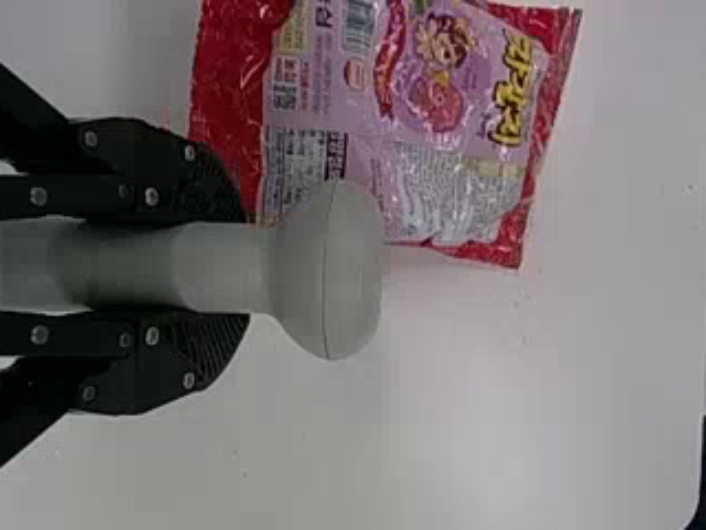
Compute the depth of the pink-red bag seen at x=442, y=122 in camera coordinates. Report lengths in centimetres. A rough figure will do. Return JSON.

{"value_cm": 27}

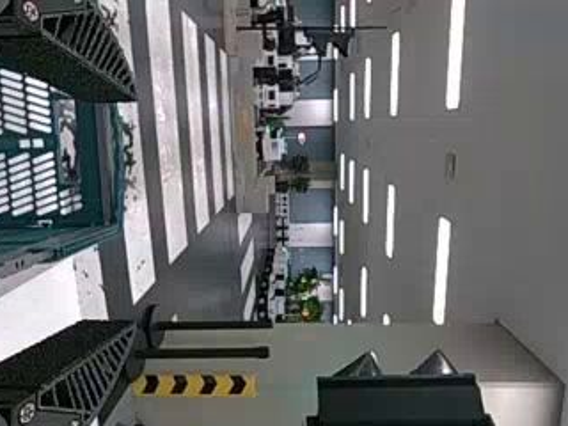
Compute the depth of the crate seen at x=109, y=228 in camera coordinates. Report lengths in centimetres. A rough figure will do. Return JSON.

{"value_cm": 39}

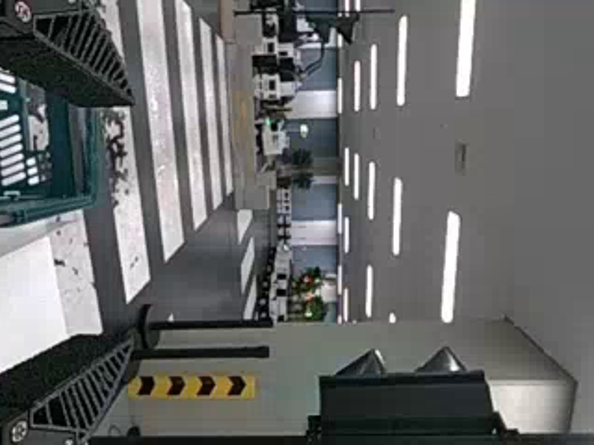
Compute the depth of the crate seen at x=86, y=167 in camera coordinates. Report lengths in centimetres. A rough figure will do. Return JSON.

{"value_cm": 39}

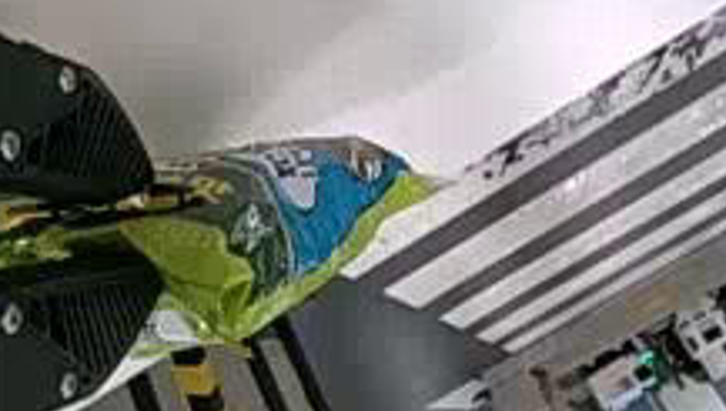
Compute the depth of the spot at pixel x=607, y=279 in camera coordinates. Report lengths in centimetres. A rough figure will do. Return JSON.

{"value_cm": 520}

